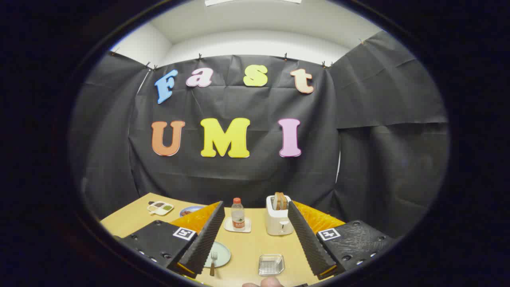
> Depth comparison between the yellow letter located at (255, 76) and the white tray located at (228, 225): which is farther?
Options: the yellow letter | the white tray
the yellow letter
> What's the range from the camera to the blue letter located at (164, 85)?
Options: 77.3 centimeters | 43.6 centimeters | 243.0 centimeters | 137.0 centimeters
77.3 centimeters
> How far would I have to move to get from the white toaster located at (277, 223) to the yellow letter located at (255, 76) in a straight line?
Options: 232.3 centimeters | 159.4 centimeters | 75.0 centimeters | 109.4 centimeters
109.4 centimeters
